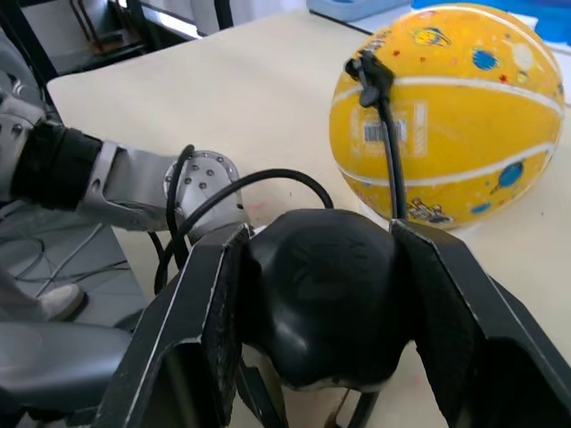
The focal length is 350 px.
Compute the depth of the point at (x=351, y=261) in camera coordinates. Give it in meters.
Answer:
0.077 m
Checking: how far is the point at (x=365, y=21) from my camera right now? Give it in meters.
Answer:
0.682 m
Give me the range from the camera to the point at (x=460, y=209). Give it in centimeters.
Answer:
24.4 cm
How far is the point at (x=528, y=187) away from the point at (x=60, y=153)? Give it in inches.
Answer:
12.9 in
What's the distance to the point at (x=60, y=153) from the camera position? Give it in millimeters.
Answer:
234 mm
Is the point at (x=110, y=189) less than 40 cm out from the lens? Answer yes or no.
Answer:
yes
